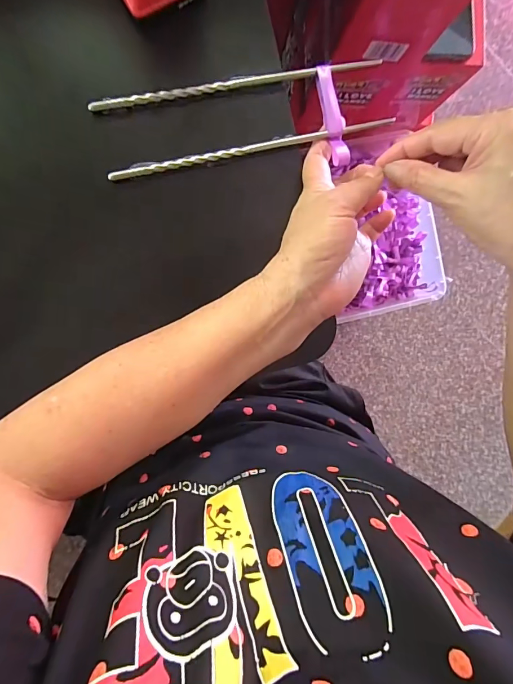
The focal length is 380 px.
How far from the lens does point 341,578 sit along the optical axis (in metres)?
0.202

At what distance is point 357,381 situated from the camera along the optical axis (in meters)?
1.123

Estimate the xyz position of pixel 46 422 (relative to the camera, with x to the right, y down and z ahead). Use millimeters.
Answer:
(-124, 47, 227)

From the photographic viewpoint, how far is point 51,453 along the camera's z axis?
0.224 meters

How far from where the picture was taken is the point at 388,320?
1.134 m

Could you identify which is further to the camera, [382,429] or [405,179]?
[382,429]

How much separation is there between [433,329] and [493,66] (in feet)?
2.657

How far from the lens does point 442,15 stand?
15.25 inches

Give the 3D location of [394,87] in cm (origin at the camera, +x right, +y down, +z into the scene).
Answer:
(19.1, -35.4, 53.2)

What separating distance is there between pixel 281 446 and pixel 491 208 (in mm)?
224

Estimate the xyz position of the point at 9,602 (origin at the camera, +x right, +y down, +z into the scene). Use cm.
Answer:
(-11.8, 12.5, 18.4)

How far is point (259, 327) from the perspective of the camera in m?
0.251

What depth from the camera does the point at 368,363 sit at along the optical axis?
1.129m

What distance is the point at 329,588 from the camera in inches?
7.90

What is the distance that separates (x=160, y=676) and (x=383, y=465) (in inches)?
8.13

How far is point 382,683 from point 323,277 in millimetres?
204

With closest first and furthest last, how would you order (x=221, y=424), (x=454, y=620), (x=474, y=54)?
(x=454, y=620), (x=221, y=424), (x=474, y=54)

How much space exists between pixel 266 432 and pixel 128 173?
0.774 ft

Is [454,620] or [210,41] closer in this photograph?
[454,620]

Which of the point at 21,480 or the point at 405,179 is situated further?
the point at 405,179

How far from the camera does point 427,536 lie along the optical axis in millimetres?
227

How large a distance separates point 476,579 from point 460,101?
1.397 m

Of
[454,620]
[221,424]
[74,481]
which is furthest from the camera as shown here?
[221,424]
